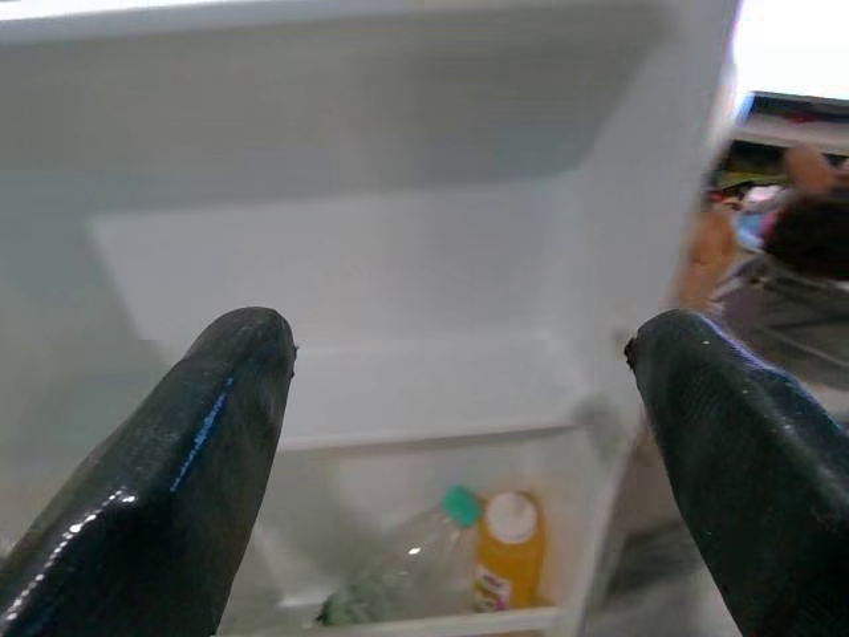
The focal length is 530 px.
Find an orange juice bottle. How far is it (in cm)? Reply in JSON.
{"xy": [508, 551], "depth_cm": 41.3}
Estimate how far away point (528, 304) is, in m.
0.30
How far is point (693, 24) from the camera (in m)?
0.17
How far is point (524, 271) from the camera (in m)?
0.29
